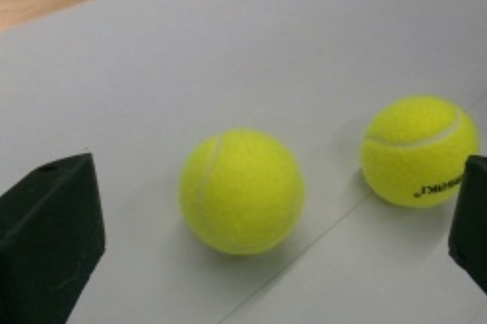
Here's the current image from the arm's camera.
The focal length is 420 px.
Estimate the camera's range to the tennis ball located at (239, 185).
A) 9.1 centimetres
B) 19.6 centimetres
B) 19.6 centimetres
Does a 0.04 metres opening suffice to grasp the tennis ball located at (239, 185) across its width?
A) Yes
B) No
B) No
